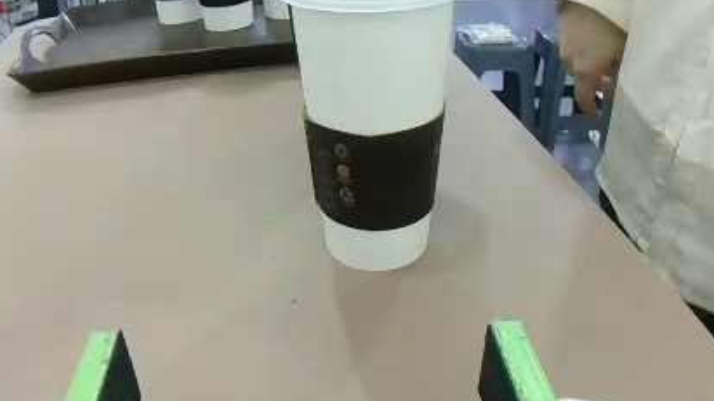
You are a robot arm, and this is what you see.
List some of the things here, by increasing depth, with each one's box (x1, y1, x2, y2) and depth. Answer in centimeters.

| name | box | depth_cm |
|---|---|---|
| blue-gray stool | [453, 31, 537, 134] | 223.1 |
| blue-gray stool | [533, 30, 608, 151] | 228.0 |

